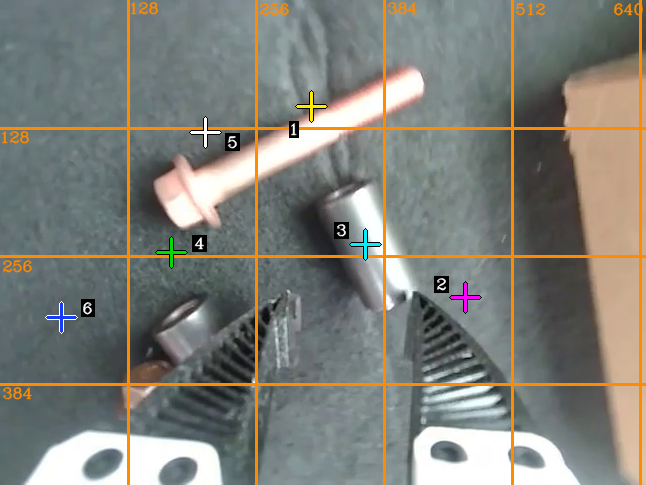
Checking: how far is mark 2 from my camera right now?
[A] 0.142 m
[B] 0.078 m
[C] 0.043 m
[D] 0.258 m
[A]

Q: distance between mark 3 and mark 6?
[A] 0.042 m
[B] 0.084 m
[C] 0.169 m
[B]

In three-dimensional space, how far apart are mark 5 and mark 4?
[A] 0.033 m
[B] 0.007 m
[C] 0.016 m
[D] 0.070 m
[A]

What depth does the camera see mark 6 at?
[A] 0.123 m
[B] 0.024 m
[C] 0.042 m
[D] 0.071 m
[A]

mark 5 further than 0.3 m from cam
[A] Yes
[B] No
[B]

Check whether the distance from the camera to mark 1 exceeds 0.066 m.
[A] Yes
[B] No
[A]

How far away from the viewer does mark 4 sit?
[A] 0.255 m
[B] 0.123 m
[B]

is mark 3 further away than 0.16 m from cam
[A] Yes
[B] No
[B]

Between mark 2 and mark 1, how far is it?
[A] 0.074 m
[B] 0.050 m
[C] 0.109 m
[A]

